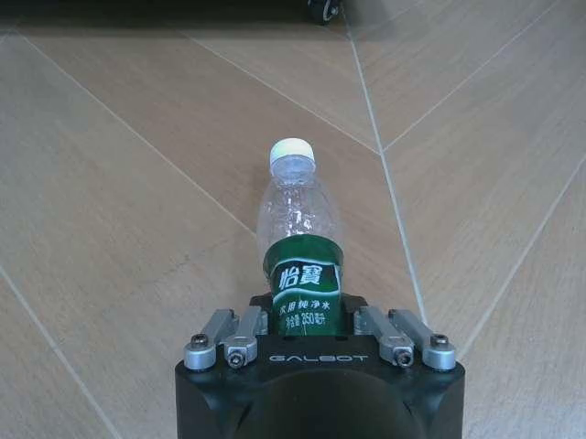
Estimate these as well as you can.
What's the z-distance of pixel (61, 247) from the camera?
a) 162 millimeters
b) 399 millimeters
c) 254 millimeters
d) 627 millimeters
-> c
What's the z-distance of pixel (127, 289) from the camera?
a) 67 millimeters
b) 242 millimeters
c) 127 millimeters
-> b
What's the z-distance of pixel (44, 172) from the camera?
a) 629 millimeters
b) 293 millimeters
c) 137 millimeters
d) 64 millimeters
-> b
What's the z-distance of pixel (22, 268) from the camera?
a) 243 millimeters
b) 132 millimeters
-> a
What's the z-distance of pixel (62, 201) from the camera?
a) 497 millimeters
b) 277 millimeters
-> b
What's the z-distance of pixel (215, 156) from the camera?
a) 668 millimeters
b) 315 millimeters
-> b
